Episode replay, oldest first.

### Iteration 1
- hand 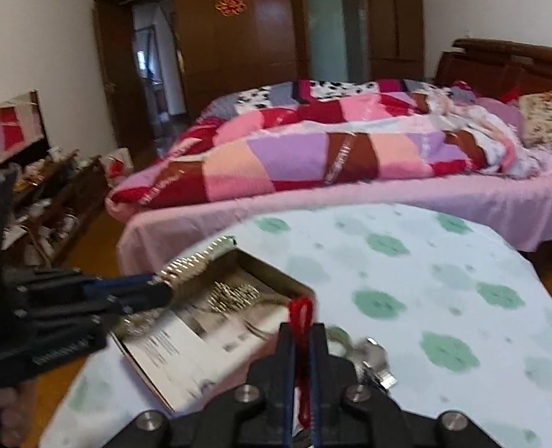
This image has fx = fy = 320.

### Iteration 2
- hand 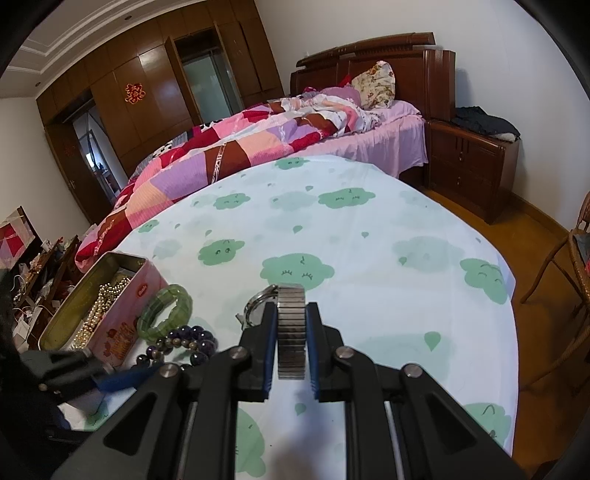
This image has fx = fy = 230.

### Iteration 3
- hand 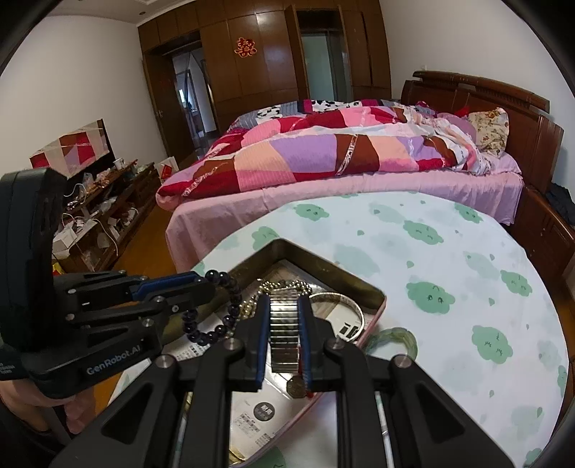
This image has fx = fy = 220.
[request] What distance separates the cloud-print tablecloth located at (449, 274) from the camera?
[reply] 0.2 meters
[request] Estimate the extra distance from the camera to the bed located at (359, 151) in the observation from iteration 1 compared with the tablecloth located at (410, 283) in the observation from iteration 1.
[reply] 0.6 meters
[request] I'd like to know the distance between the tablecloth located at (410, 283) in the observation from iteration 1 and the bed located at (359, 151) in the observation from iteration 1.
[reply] 0.7 meters
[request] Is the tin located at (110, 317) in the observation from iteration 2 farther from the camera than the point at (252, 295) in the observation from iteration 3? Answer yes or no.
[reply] no
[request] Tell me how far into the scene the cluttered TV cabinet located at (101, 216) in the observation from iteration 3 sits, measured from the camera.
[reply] 1.2 meters
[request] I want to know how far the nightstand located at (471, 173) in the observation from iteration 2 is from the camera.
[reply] 0.9 meters
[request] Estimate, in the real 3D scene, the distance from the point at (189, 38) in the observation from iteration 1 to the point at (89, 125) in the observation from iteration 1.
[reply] 1.4 meters
